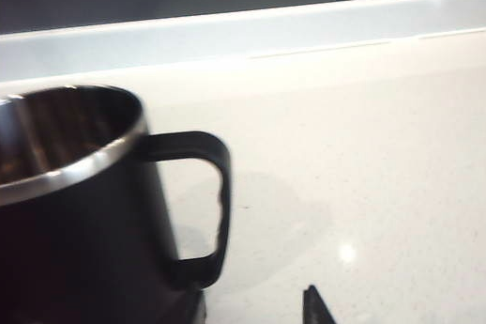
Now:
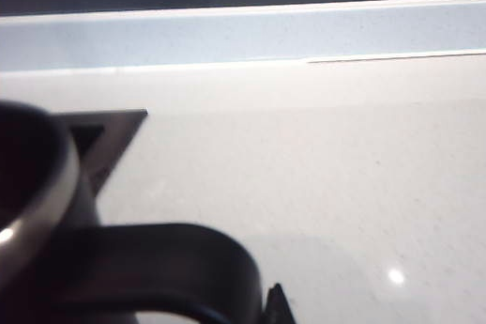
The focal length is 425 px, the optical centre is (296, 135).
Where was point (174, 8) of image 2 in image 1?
[133, 20]
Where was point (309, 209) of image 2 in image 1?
[254, 157]
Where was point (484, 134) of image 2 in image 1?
[382, 100]
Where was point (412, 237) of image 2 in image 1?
[325, 166]
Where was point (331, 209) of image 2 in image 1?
[270, 156]
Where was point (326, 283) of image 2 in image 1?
[267, 196]
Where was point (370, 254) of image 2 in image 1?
[296, 178]
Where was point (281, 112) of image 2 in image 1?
[231, 96]
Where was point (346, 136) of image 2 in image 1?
[282, 109]
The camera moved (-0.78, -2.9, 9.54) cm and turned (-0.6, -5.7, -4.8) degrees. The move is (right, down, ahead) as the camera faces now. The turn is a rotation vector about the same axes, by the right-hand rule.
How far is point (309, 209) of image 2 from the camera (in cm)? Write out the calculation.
Same point in image 1: (254, 157)
Lens distortion: small
With the camera's turn undone = (254, 157) rotated by (0.6, 5.7, 4.8) degrees = (295, 151)
Shift in y = 151 - 209 = -58 px
Pixels from centre = 151 - 135 = 16 px
Depth = (focal length * move down - pixels from centre * move ahead) / shift = (425 * (-2.9) - 16 * 9.54) / (-58) = (-1232.5 - 152.64) / (-58) = -1385.14 / (-58) = 23.9 cm
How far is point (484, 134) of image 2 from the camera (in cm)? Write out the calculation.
Same point in image 1: (382, 100)
Lens distortion: small
With the camera's turn undone = (382, 100) rotated by (0.6, 5.7, 4.8) degrees = (430, 104)
Shift in x = 430 - 484 = -54 px
Pixels from centre = 430 - 296 = 134 px
Depth = (focal length * move right - pixels from centre * move ahead) / shift = (425 * (-0.78) - 134 * 9.54) / (-54) = (-331.5 - 1278.36) / (-54) = -1609.86 / (-54) = 29.8 cm
